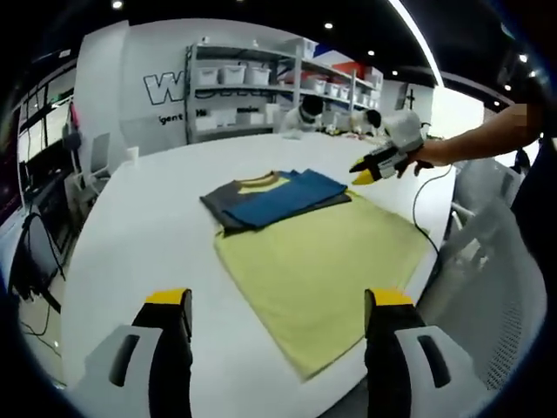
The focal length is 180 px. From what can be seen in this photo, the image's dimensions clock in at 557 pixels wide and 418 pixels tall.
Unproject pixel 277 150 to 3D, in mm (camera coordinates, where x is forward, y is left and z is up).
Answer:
(818, 22, 266)

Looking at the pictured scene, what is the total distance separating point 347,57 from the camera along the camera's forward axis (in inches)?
130.42

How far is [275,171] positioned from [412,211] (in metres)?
0.41

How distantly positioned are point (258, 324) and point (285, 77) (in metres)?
3.40

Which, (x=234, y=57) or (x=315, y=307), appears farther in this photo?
(x=234, y=57)

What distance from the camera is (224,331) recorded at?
15.7 cm

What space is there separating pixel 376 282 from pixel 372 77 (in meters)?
5.46

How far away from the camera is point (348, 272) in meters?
0.24

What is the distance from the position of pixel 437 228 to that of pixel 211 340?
49.5 cm

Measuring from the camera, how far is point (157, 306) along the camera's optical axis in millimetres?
70

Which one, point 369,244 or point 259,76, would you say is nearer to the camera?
point 369,244

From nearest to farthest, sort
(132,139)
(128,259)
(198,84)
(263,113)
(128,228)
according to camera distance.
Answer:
(128,259)
(128,228)
(132,139)
(198,84)
(263,113)

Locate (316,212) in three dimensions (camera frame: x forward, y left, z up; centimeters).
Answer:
(36.8, -6.9, -0.9)

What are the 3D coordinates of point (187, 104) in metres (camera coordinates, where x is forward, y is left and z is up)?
(2.032, 1.310, 1.436)

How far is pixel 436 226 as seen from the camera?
335 millimetres

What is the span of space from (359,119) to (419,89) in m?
4.44

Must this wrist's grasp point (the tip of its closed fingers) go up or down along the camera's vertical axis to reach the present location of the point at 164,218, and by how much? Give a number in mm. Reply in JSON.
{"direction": "up", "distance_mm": 31}

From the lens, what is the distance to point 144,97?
159.2 cm

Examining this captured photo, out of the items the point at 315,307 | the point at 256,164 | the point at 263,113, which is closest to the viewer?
the point at 315,307

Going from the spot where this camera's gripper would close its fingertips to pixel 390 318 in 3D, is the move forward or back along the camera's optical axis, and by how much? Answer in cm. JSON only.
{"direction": "back", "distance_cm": 5.7}

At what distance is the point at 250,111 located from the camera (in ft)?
8.79

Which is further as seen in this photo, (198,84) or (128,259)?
(198,84)

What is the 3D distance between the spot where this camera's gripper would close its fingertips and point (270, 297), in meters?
0.10

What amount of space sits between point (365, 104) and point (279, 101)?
2.21m

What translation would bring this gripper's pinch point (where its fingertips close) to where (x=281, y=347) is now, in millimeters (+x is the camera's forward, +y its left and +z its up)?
(22, -2, -89)

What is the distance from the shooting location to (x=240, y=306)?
187 mm

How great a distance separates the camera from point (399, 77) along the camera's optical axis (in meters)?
3.80
